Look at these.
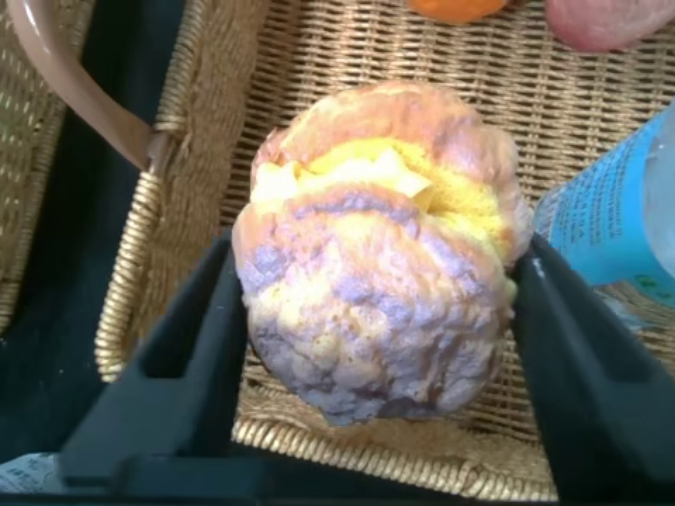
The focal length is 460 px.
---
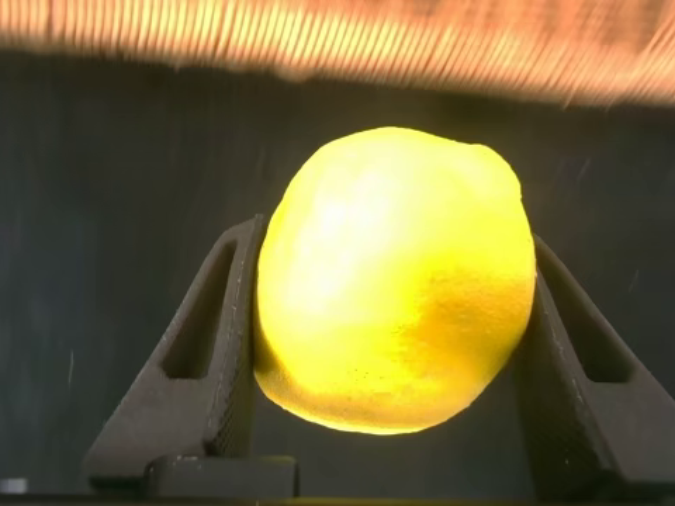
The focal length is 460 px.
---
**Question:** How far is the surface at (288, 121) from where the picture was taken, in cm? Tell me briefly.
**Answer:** I'd say 22.9 cm.

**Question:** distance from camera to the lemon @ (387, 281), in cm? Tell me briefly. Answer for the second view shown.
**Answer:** 8.4 cm from the camera.

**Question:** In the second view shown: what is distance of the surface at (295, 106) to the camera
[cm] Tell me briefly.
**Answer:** I'd say 22.7 cm.

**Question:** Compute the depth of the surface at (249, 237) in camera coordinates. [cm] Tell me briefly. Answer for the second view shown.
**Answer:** Its depth is about 11.3 cm.

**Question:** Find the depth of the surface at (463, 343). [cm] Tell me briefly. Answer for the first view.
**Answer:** Its depth is about 8.6 cm.

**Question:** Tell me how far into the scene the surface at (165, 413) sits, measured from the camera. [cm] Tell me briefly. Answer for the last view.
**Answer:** 7.6 cm or so.

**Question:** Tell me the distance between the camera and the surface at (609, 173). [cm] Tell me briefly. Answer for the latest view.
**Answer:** About 24.5 cm.

